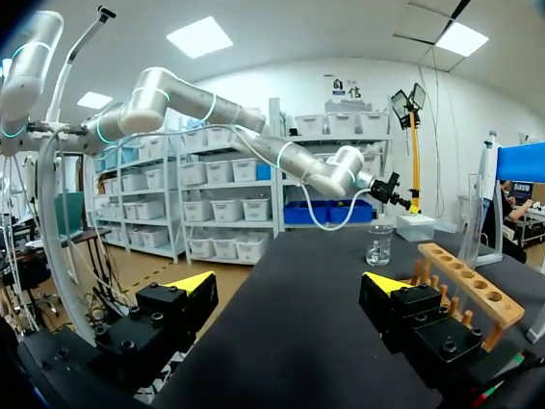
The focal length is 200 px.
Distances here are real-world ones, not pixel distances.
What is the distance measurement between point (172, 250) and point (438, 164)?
3.618 meters

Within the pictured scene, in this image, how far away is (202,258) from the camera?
2264 millimetres

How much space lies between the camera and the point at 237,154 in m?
2.485

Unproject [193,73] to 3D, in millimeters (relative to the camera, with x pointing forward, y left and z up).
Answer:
(2431, 1242, 1951)

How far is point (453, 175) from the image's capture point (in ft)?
6.195

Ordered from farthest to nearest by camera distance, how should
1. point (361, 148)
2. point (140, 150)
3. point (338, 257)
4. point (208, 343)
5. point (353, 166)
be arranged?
point (140, 150) → point (361, 148) → point (353, 166) → point (338, 257) → point (208, 343)

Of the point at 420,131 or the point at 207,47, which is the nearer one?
the point at 207,47

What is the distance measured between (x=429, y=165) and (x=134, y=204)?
4.079 m

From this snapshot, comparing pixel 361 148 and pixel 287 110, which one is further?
pixel 287 110

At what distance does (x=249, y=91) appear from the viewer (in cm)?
244.4

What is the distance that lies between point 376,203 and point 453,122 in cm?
172.3

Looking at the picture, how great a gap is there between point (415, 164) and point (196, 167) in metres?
2.231

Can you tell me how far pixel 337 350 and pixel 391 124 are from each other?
2.114 metres

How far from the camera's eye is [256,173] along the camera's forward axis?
6.801 ft

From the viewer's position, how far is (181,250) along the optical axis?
8.234 feet

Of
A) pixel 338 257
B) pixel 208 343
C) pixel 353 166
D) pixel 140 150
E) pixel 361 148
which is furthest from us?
pixel 140 150

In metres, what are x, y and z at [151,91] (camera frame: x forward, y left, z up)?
(0.407, 0.327, 0.293)

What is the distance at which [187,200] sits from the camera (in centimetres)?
267.2

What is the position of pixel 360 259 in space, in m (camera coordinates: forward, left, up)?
(0.460, -0.217, -0.138)

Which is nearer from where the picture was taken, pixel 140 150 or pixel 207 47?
pixel 207 47

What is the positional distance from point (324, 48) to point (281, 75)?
682 millimetres

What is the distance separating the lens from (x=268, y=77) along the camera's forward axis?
93.07 inches

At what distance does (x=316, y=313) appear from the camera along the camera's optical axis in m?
0.277
